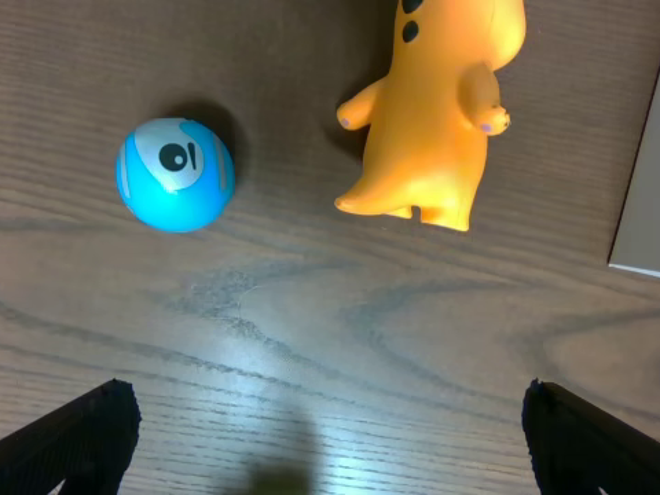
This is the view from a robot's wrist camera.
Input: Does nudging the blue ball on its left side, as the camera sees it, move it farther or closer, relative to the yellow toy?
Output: Closer
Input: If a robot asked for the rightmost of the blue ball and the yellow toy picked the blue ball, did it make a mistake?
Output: Yes
